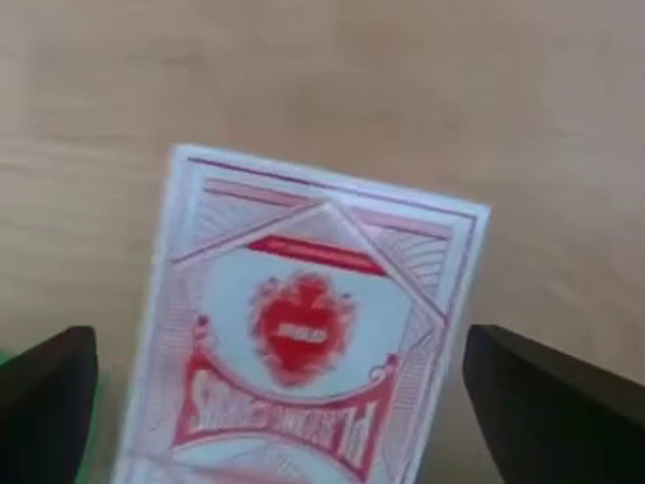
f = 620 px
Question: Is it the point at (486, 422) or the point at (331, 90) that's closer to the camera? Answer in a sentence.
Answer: Of the point at (331, 90) and the point at (486, 422), the one nearer the lens is the point at (486, 422).

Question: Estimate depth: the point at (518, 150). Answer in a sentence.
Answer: The camera depth at the point at (518, 150) is 6.2 inches.

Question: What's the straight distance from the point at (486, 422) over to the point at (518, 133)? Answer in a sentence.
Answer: Between the point at (486, 422) and the point at (518, 133), the distance is 3.1 inches.

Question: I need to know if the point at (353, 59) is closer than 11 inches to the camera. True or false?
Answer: True

